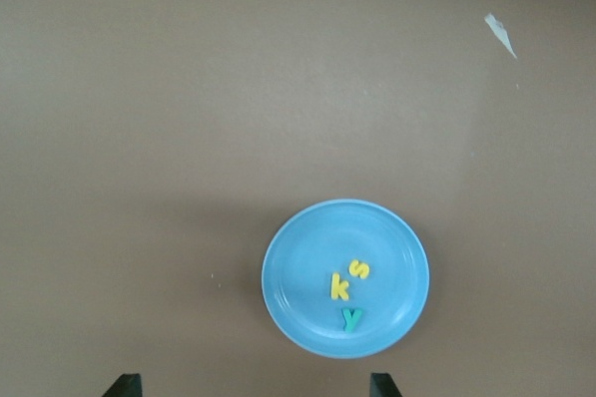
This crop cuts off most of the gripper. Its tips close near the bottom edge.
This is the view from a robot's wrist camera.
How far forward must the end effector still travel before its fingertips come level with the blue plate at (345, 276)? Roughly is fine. around 31 cm
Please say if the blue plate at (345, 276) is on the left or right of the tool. right
